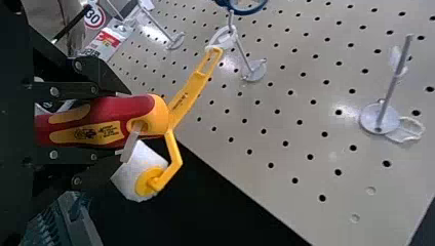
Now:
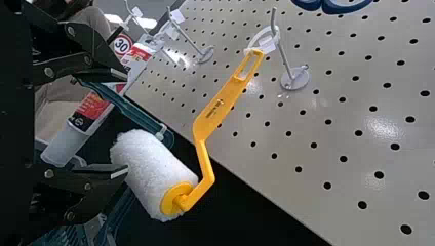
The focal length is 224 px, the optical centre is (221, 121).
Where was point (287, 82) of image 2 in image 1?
[247, 74]
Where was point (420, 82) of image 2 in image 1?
[350, 81]
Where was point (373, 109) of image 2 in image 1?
[313, 102]
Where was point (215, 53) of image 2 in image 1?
[186, 41]
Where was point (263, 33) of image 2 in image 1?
[222, 32]
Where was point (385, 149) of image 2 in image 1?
[317, 136]
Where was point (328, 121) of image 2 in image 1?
[277, 111]
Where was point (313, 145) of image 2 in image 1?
[263, 131]
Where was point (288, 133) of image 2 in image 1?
[244, 120]
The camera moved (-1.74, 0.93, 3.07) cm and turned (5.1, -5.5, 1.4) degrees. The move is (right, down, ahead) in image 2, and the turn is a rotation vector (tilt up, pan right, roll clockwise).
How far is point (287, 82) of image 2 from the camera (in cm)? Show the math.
In image 1: (247, 74)
Lens distortion: small
Corrected for the turn = (247, 74) rotated by (-5.1, 5.5, -1.4) degrees = (268, 93)
Shift in x = 268 - 287 = -19 px
Pixels from centre = 268 - 221 = 47 px
Depth = (focal length * move right - pixels from centre * move ahead) / shift = (224 * (-1.74) - 47 * 3.07) / (-19) = (-389.76 - 144.29) / (-19) = -534.05 / (-19) = 28.1 cm
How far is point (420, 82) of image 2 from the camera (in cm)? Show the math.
In image 1: (350, 81)
Lens distortion: small
Corrected for the turn = (350, 81) rotated by (-5.1, 5.5, -1.4) degrees = (378, 96)
Shift in x = 378 - 420 = -42 px
Pixels from centre = 378 - 221 = 157 px
Depth = (focal length * move right - pixels from centre * move ahead) / shift = (224 * (-1.74) - 157 * 3.07) / (-42) = (-389.76 - 481.99) / (-42) = -871.75 / (-42) = 20.8 cm
